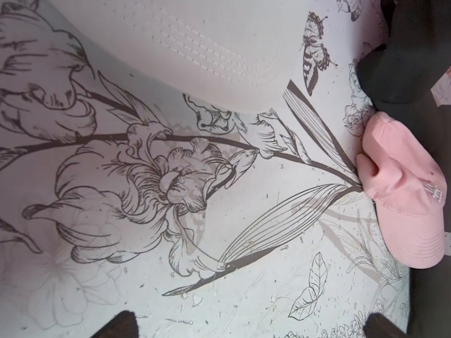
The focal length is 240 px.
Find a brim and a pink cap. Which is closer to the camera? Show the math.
Brim: pixel (413, 235), depth ~ 30.2 cm
Pink cap: pixel (401, 177), depth ~ 27.2 cm
Compare the depths: 27.2 < 30.2
Closer to the camera: pink cap
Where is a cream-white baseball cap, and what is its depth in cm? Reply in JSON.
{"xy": [215, 40], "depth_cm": 14.4}
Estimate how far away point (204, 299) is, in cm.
16.3
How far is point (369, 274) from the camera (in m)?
0.299
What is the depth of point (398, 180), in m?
0.271
